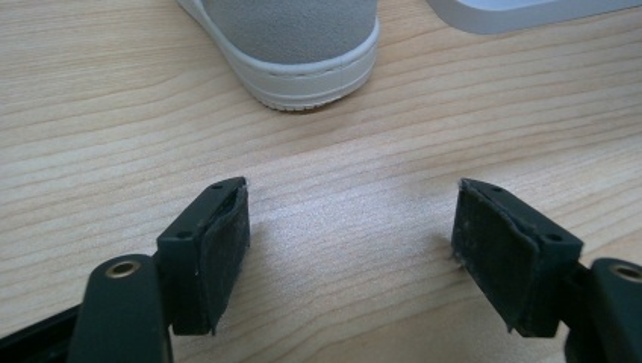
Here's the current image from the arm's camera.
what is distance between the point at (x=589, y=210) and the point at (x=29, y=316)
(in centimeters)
18.0 cm

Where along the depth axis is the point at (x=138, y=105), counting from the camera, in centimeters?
Maybe 13.6 cm.

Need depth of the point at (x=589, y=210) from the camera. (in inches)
4.4 in.

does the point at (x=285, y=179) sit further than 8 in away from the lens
no

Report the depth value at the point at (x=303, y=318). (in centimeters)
Around 9.5 cm.

